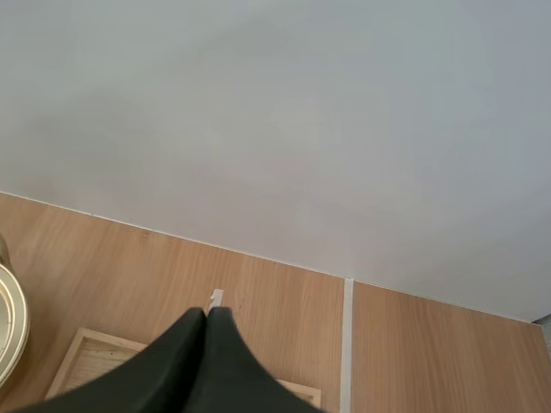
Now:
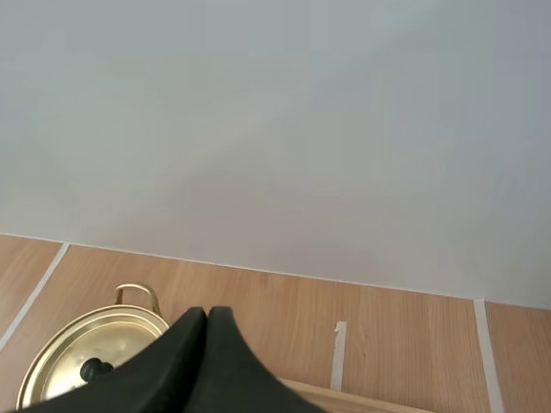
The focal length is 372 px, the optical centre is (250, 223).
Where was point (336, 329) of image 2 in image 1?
[212, 297]
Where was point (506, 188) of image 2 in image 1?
[388, 177]
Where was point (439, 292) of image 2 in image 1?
[316, 269]
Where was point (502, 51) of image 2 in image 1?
[407, 34]
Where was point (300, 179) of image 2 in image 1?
[190, 134]
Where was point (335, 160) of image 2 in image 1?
[230, 119]
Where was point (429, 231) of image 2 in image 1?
[314, 209]
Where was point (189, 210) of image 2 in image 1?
[61, 149]
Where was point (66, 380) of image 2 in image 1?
out of view
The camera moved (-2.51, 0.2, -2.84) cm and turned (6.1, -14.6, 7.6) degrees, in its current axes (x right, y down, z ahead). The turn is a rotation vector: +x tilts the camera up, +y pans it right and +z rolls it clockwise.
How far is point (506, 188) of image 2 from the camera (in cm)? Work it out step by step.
In image 1: (388, 177)
Lens distortion: small
Corrected for the turn = (388, 177) rotated by (-6.1, 14.6, -7.6) degrees = (501, 186)
Shift in x = 501 - 506 = -5 px, too small to triangulate
Depth by eye ~ 32.8 cm
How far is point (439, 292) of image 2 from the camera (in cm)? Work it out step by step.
In image 1: (316, 269)
Lens distortion: small
Corrected for the turn = (316, 269) rotated by (-6.1, 14.6, -7.6) degrees = (432, 299)
Shift in x = 432 - 439 = -7 px, too small to triangulate
Depth by eye ~ 46.9 cm
